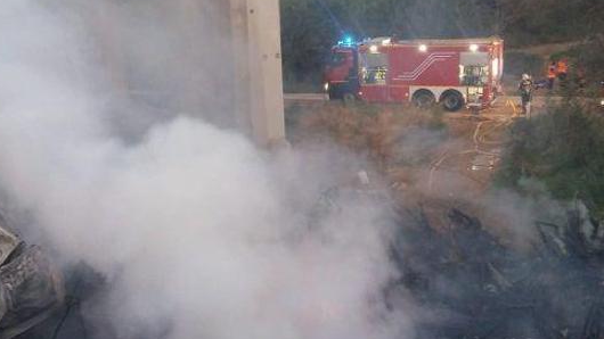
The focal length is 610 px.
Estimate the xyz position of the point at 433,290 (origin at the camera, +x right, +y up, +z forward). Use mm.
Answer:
(1287, -1190, 6143)

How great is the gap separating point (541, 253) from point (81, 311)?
15.8ft

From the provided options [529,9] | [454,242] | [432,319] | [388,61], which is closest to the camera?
[432,319]

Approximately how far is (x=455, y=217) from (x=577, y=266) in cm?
172

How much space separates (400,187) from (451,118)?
20.1 ft

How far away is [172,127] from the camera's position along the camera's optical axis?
6.91 meters

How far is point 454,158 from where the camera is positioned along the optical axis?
11428 mm

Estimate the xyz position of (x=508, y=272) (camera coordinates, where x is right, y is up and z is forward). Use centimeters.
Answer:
(212, -106, 647)

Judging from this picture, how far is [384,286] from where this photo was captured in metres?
5.98

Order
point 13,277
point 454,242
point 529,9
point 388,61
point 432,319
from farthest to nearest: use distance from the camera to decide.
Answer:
point 388,61 → point 529,9 → point 454,242 → point 432,319 → point 13,277

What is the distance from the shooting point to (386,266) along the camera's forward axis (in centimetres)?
630

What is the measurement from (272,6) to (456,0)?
81.8 feet

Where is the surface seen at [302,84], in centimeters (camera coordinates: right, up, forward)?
(1, 349, 2524)

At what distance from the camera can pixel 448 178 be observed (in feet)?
34.2

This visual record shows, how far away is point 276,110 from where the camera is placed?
849 cm

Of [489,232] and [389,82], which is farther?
[389,82]

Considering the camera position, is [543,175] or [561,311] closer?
[561,311]

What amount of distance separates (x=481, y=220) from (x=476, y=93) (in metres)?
8.89

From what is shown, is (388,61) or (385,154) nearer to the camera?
(385,154)

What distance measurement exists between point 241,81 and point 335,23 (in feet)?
71.5

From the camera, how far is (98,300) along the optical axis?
5.48 metres

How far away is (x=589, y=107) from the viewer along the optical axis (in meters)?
10.4

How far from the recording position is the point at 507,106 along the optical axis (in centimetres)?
1719
